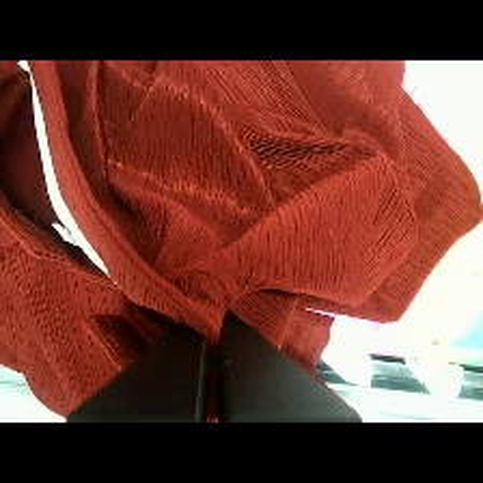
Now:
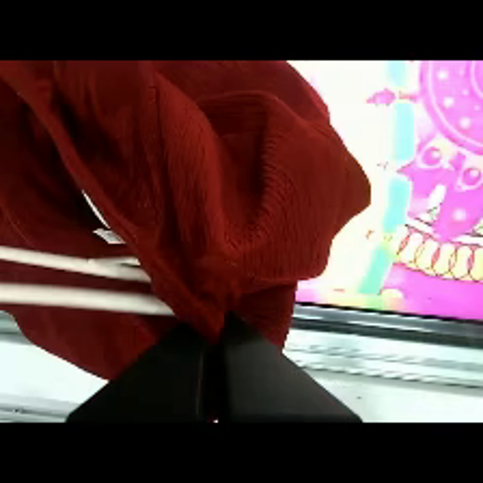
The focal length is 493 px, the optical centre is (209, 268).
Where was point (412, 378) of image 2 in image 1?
out of view
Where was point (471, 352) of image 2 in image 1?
out of view
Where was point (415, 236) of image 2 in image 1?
out of view
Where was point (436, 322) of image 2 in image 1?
out of view
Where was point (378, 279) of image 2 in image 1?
out of view
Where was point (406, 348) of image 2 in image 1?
out of view
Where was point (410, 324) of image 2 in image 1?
out of view
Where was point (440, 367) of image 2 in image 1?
out of view
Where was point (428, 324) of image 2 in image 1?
out of view
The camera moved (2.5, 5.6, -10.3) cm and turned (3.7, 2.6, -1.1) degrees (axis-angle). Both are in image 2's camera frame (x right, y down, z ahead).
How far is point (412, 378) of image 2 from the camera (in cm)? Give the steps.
Match in image 1: out of view, so can't triangulate
Estimated depth: about 46.2 cm
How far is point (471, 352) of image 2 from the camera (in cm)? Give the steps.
Match in image 1: out of view, so can't triangulate
Estimated depth: about 44.8 cm
